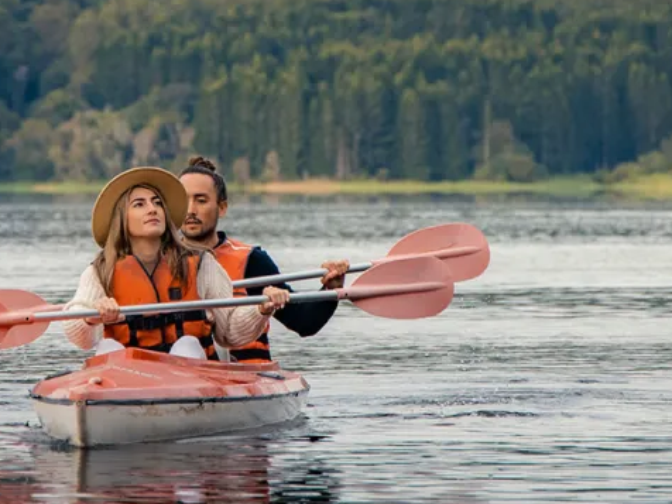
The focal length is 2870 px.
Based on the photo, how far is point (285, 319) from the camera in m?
20.4

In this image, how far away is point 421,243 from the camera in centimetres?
2346

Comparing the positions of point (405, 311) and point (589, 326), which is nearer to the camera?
point (405, 311)

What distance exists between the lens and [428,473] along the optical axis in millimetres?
18722

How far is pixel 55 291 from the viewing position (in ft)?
142

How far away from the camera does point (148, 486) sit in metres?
17.7

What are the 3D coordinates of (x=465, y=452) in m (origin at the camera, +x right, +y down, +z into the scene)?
(0.89, 1.39, 20.09)

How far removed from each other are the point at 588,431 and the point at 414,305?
73.3 inches

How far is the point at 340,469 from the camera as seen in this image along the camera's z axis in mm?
18919

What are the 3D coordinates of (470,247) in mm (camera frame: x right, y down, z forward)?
(1078, -36, 23207)

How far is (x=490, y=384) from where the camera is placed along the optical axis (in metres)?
26.2

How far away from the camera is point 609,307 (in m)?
39.7

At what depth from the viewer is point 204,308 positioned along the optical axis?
64.4 feet

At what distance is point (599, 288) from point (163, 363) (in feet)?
84.8

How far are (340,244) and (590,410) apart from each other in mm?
40195

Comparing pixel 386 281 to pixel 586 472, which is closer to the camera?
pixel 586 472

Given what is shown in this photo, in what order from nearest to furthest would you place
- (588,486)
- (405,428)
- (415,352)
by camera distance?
(588,486)
(405,428)
(415,352)

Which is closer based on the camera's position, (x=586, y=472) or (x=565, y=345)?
(x=586, y=472)

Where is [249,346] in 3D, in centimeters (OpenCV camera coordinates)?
(-64, 70, 2132)

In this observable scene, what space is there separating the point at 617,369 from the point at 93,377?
9707 mm

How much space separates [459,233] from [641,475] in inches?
196

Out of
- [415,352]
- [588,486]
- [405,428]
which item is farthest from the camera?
[415,352]

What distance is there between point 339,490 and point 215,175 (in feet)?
10.8
